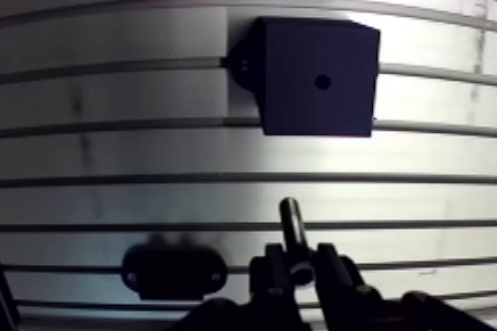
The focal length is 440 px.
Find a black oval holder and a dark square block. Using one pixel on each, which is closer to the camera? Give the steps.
Black oval holder: pixel (174, 272), depth: about 41.5 cm
Dark square block: pixel (317, 76), depth: about 26.9 cm
Comparison: 26.9 < 41.5
Closer: dark square block
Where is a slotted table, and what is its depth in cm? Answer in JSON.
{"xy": [494, 148], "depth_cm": 35.6}
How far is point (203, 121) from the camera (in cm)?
35.6
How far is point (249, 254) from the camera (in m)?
0.419
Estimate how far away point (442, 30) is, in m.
0.304
